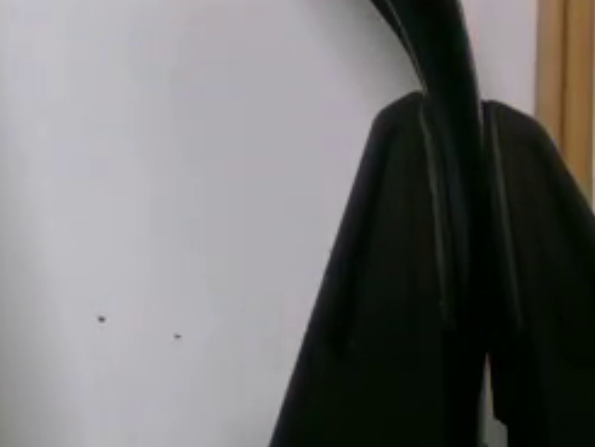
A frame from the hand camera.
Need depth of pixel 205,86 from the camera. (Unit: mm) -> 175 mm
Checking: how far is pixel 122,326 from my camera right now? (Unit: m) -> 0.169 m
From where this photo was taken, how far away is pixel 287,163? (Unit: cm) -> 17.1 cm
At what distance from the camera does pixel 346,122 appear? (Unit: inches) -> 6.8 in
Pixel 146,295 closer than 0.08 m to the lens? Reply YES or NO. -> NO
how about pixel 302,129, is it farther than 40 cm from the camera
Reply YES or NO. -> NO
